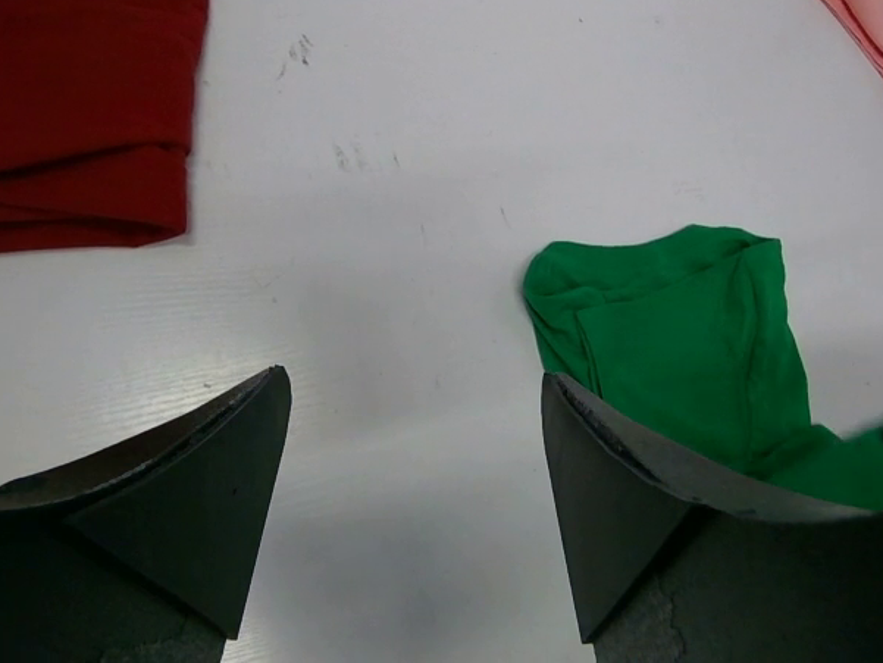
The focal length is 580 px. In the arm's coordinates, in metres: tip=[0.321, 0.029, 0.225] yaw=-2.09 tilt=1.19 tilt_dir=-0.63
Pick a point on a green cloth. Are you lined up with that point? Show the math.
Green cloth: pixel (670, 325)
Spot straight below the gripper: (335, 442)
Gap right in the image ≈ 0.239 m
Gap up in the image ≈ 0.090 m
Image right, in the arm's axes = (cos(yaw), sin(yaw)) = (cos(-2.09), sin(-2.09)) = (-0.496, -0.868)
Image up, in the arm's axes = (-sin(yaw), cos(yaw)) = (0.868, -0.496)
Move = gap right * image right + gap up * image up = 0.239 * (-0.496, -0.868) + 0.090 * (0.868, -0.496) = (-0.040, -0.252) m
Goal = tip + move = (0.321, 0.029) + (-0.040, -0.252) = (0.281, -0.223) m
Length of the move = sqrt((-0.040)^2 + (-0.252)^2) = 0.255 m
Lined up (within 0.02 m)? 0.255 >= 0.02, so no
